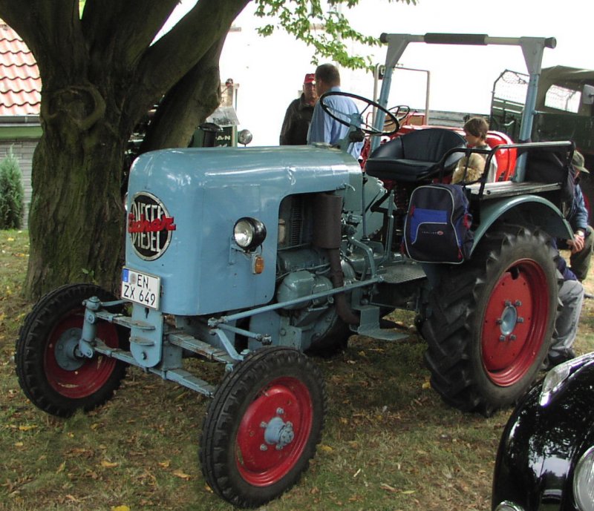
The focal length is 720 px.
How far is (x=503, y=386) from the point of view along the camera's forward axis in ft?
13.2

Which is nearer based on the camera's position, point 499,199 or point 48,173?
point 499,199

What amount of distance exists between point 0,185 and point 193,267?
25.7 feet

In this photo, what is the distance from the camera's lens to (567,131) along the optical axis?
901 cm

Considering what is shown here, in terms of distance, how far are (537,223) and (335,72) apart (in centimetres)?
205

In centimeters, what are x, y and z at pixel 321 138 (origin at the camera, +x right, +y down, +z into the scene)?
(16, -78, 479)

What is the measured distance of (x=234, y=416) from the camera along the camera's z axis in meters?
2.90

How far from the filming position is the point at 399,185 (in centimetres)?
444

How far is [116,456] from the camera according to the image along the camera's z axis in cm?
347

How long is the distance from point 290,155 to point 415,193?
667 mm

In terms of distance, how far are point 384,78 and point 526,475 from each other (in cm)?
318

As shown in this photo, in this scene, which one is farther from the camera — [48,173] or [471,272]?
[48,173]

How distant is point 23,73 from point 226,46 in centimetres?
710

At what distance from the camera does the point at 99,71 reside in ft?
16.6

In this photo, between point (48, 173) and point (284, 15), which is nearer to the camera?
point (48, 173)

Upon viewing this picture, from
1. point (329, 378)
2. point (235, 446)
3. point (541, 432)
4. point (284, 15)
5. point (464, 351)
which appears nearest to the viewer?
point (541, 432)

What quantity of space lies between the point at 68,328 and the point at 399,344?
2467 mm

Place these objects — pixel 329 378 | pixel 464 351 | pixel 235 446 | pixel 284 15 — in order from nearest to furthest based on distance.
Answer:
1. pixel 235 446
2. pixel 464 351
3. pixel 329 378
4. pixel 284 15

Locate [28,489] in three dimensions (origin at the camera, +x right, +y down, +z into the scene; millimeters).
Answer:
(-1173, 1026, 3164)

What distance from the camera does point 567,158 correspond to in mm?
4273

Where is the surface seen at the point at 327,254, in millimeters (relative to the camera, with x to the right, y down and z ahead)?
(162, -8, 3816)

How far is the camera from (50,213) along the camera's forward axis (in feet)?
17.4

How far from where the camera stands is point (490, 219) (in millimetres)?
3740
